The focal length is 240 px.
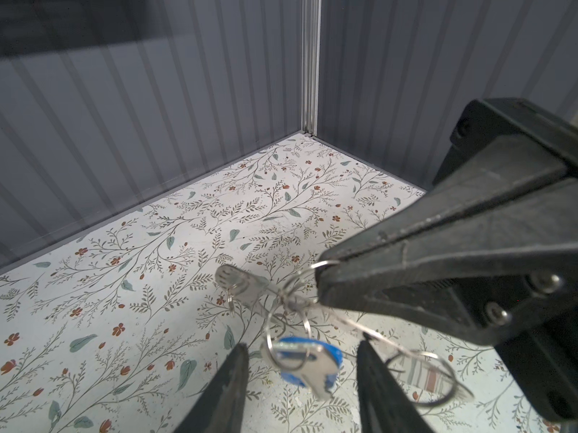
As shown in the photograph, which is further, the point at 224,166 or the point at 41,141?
the point at 224,166

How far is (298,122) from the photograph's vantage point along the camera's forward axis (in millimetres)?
813

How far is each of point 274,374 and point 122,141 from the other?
1.627ft

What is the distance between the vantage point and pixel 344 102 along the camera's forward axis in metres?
0.70

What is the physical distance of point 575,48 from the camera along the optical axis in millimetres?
343

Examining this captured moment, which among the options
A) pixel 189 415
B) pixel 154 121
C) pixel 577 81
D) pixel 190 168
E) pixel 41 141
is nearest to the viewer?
pixel 189 415

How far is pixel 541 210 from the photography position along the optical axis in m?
0.06

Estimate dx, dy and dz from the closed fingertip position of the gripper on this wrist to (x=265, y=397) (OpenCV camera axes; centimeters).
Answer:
(-3.1, 15.3, 20.1)

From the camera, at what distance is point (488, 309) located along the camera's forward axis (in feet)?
0.28

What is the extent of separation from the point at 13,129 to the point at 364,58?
0.69 m

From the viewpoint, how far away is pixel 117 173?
1.728ft

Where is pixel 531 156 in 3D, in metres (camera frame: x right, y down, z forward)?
(0.075, -0.018, 0.072)

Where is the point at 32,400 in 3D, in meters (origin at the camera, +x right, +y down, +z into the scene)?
(-0.306, 0.206, 0.307)

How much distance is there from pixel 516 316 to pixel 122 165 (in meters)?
0.63

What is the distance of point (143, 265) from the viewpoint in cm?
43.9

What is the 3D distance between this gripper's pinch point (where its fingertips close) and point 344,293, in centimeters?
3.7

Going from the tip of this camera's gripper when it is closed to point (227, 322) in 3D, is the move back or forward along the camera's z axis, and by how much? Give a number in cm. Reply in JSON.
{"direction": "forward", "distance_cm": 26.8}

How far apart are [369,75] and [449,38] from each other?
188 millimetres

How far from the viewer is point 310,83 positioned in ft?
2.43

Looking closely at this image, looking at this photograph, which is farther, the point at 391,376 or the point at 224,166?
the point at 224,166

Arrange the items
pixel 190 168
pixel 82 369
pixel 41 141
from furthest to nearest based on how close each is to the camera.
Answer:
pixel 190 168 → pixel 41 141 → pixel 82 369

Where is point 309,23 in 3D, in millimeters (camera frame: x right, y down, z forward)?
(56, -481, 645)

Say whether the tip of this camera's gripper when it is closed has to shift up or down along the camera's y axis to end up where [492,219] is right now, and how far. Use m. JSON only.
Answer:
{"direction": "up", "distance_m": 0.050}

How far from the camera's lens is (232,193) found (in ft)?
1.88

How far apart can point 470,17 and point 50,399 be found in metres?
0.82

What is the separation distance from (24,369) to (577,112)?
2.874 ft

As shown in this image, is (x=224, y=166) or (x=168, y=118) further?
(x=224, y=166)
